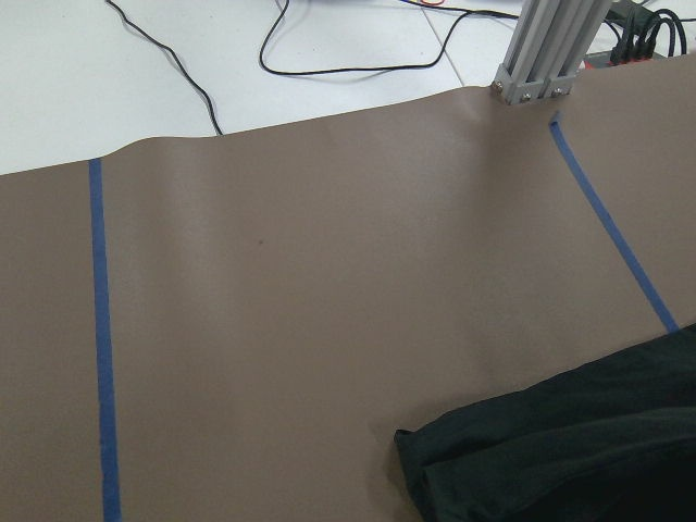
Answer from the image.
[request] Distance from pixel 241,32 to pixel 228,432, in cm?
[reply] 54.3 centimetres
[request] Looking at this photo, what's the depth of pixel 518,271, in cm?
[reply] 39.0 centimetres
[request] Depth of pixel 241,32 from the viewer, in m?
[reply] 0.668 metres
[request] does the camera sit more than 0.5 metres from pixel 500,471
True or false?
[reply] false
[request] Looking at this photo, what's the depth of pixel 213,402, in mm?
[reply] 333 millimetres
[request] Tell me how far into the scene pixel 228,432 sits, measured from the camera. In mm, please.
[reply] 324 millimetres
